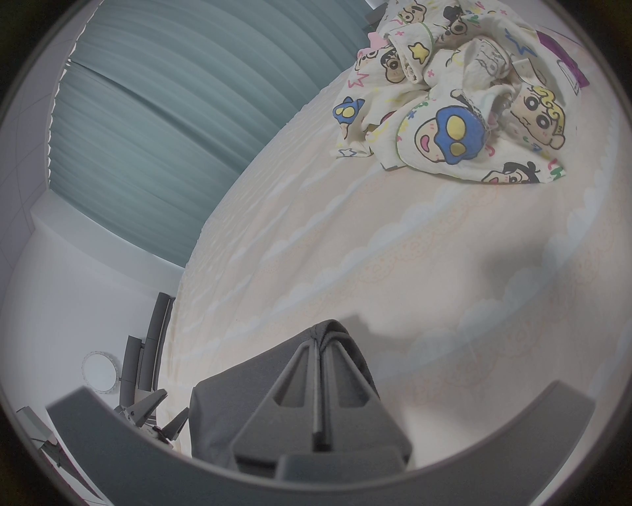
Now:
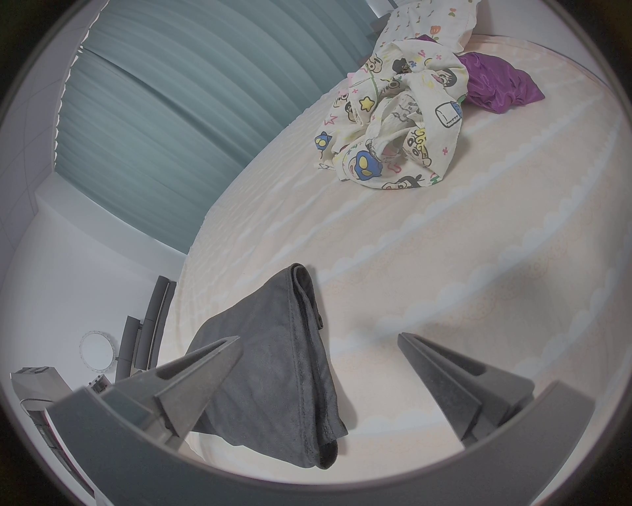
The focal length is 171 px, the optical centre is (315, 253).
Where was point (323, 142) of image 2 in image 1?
[350, 111]
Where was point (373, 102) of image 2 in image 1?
[427, 52]
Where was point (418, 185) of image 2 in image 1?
[536, 179]
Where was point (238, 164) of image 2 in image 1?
[234, 171]
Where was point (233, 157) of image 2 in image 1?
[228, 164]
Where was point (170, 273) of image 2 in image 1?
[170, 289]
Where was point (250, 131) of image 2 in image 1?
[246, 136]
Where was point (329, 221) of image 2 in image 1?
[383, 242]
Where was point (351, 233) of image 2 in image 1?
[440, 270]
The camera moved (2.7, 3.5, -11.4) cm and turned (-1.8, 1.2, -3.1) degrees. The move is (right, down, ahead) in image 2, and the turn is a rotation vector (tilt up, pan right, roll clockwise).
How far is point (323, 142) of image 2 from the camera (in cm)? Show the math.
In image 1: (350, 111)
Lens distortion: too large to triangulate
Depth ≈ 25.0 cm
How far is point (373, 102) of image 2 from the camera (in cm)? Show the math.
In image 1: (427, 52)
Lens distortion: too large to triangulate
Depth ≈ 18.2 cm
